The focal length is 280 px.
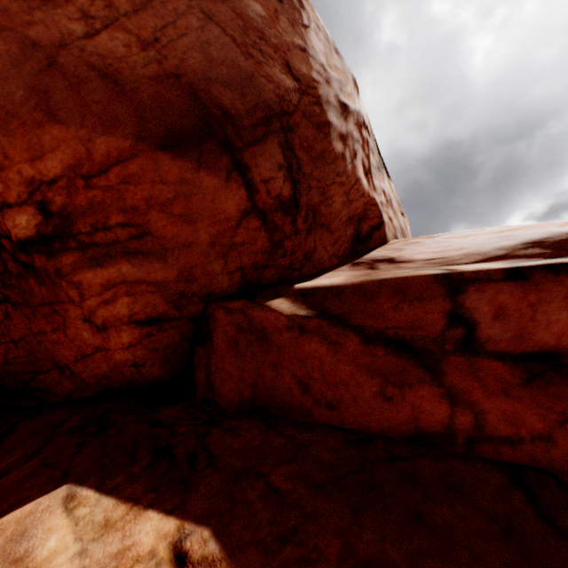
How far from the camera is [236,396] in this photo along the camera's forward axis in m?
4.18

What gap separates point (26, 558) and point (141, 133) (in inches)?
202

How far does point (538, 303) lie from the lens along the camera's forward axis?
10.8 ft

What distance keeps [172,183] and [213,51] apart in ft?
8.03

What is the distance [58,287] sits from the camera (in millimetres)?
4738

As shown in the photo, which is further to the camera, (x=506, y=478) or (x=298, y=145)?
(x=298, y=145)

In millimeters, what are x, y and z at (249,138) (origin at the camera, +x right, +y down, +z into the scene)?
(-596, -2531, 4953)

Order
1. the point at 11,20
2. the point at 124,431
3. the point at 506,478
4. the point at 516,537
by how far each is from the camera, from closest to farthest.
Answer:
1. the point at 516,537
2. the point at 506,478
3. the point at 124,431
4. the point at 11,20

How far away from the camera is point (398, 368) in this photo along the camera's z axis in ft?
11.6

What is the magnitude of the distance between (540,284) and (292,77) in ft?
17.5

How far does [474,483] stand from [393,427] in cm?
86

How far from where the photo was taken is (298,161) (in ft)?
18.5

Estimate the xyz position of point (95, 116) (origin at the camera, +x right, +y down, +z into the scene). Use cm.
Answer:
(-285, -252, 429)

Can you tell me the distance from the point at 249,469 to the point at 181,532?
0.79 m

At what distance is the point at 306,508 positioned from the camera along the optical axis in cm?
260

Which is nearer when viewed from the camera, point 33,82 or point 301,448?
point 301,448

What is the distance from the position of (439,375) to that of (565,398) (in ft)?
3.56

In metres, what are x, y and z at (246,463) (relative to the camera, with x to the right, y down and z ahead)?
(-0.41, 1.97, 3.12)

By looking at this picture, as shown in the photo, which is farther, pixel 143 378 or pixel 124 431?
pixel 143 378

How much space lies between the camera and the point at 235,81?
4895 millimetres

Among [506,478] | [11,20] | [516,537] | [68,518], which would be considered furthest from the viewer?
[11,20]

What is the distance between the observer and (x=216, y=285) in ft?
18.5

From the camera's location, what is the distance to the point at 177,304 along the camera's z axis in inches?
210
